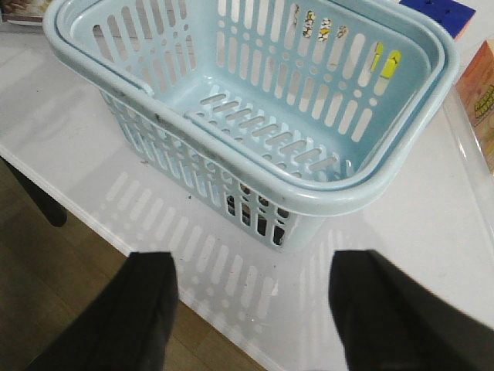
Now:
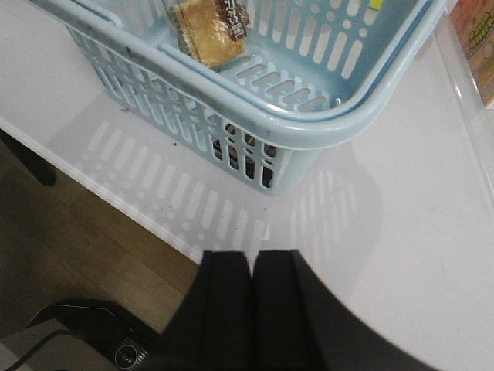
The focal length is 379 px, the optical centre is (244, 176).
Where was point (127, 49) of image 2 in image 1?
[156, 115]
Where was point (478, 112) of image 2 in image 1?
[485, 179]
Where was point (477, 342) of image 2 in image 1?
out of view
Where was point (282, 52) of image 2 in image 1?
[295, 113]
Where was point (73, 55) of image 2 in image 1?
[99, 108]
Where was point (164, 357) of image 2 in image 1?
on the gripper
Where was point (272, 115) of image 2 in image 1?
[288, 183]
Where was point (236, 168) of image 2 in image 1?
[248, 224]
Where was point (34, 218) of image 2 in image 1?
[40, 258]
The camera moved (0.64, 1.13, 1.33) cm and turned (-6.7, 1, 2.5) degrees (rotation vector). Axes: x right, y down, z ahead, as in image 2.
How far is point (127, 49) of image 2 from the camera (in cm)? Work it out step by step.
In image 1: (156, 115)
Lens distortion: small
With the camera's turn undone = (156, 115) rotated by (6.7, -1, -2.5) degrees = (143, 72)
Shift in y = 72 − 49 = 23 px
Pixels from centre = 72 − 176 = -104 px
Depth = (focal length × move down − pixels from centre × move ahead) ÷ shift = (379 × 1.13 − (-104) × 1.33) ÷ 23 = (428.27 − (-138.32)) ÷ 23 = 566.59 ÷ 23 = 24.6 cm
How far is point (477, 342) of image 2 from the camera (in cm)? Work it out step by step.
In image 1: out of view, so can't triangulate
Depth ≈ 35.2 cm
